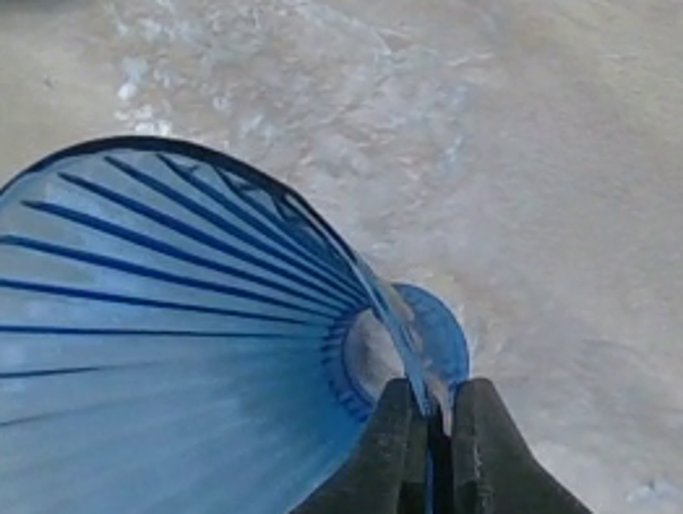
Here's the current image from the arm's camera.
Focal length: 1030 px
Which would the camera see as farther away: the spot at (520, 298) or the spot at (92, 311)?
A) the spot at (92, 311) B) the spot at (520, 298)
B
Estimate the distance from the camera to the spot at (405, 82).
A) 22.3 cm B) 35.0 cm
A
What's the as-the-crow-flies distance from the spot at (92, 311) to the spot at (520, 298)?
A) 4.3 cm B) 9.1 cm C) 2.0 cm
B
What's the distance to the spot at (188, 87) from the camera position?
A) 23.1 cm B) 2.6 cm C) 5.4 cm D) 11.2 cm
A
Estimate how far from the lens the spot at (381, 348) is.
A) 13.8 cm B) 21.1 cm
B
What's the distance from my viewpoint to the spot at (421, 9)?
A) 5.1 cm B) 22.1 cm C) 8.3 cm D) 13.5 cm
B
